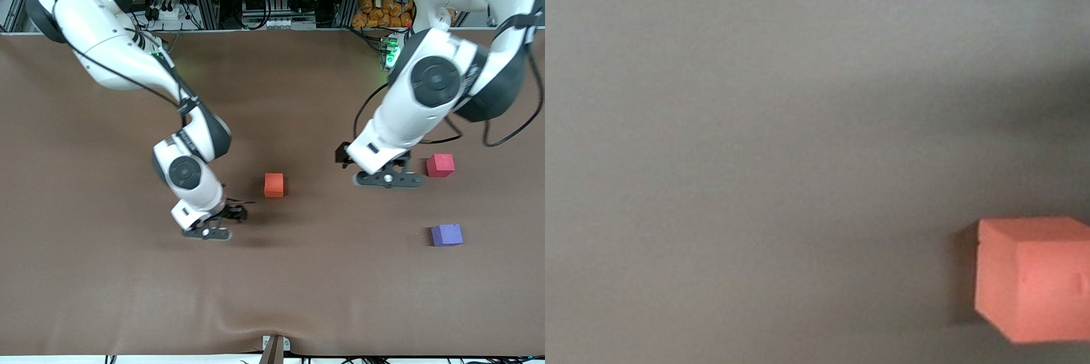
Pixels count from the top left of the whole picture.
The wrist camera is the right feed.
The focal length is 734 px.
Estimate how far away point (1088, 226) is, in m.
0.448
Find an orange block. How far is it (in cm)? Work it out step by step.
Pixel: (1043, 280)
Opposite edges: (1045, 217), (1045, 342)
Apparent span = 342 − 217 = 125 px
Real span ≈ 7.9 cm
Depth = focal length × real span / apparent span = 734 × 7.9 / 125 = 46.4 cm
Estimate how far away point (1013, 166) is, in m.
0.472
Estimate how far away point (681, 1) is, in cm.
44.6
